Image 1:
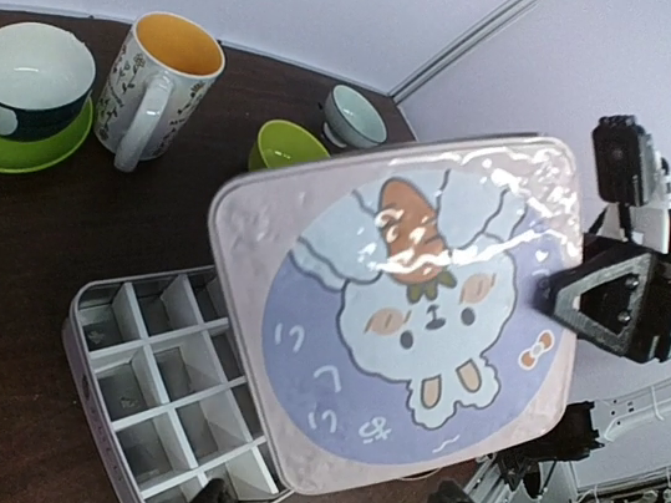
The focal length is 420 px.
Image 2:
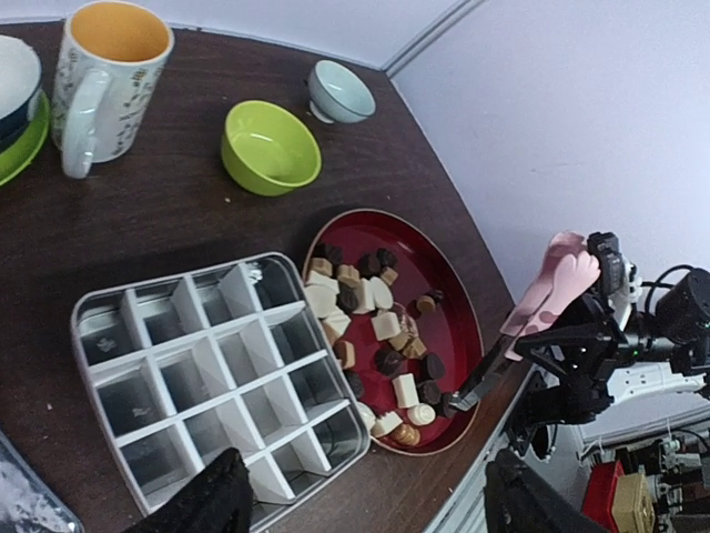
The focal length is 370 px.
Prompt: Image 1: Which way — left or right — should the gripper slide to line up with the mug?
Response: left

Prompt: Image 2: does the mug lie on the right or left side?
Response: left

